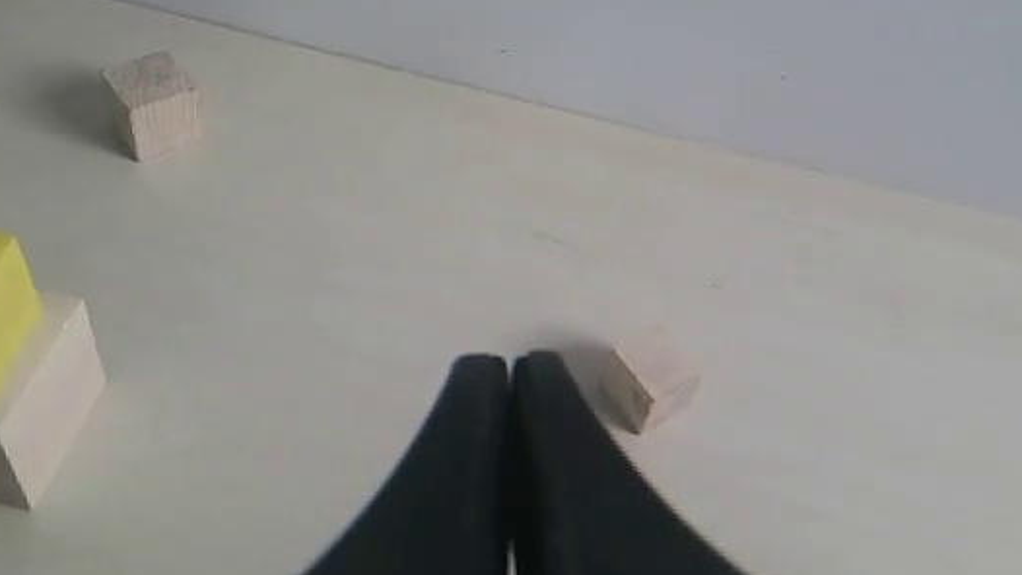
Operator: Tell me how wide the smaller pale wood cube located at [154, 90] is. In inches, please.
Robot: 2.4
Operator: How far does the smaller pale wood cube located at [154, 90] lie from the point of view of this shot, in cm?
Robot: 66.9
